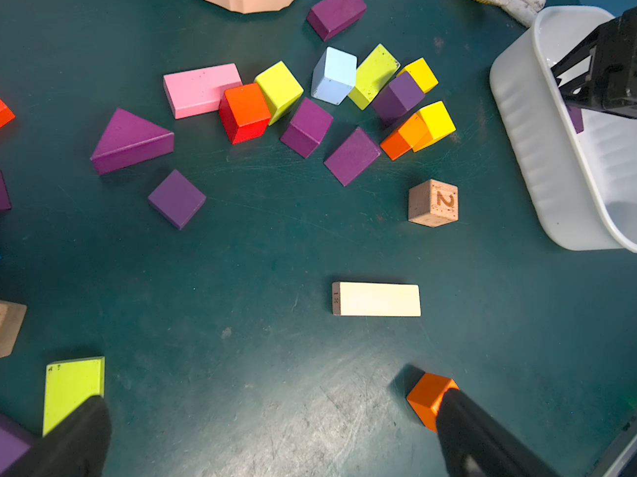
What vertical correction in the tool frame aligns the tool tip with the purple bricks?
Up 2.8 centimeters
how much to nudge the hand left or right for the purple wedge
Right 7.0 centimeters
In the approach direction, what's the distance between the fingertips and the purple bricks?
15.8 centimeters
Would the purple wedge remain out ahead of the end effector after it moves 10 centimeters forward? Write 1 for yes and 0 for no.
1
